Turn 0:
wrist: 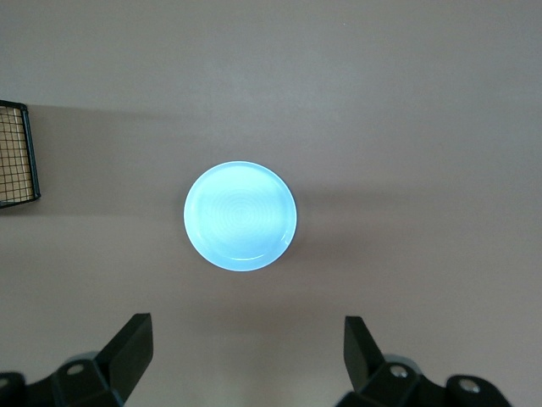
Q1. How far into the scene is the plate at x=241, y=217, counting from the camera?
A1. 547 millimetres

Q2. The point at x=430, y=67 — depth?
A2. 503 millimetres

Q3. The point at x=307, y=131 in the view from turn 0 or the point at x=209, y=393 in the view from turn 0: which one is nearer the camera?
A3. the point at x=307, y=131 in the view from turn 0

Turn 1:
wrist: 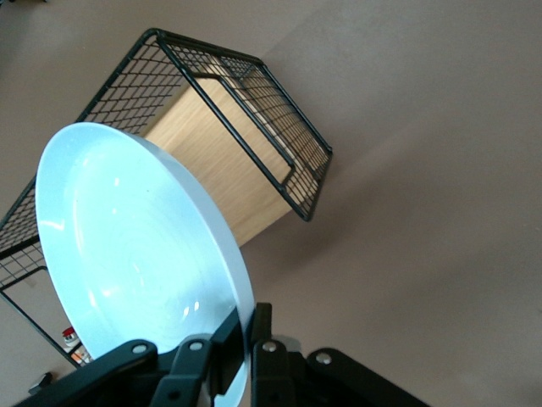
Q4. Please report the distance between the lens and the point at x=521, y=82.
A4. 366 millimetres

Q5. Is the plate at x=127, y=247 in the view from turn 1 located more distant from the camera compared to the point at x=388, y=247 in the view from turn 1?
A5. nope

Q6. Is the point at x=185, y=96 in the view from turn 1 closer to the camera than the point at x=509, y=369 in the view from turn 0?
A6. yep

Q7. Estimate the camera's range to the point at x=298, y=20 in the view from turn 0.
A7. 495 millimetres

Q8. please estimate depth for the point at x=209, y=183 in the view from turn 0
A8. 536 millimetres

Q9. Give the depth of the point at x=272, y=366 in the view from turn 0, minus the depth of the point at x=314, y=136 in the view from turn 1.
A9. 175 millimetres

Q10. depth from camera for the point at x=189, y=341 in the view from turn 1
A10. 118 millimetres

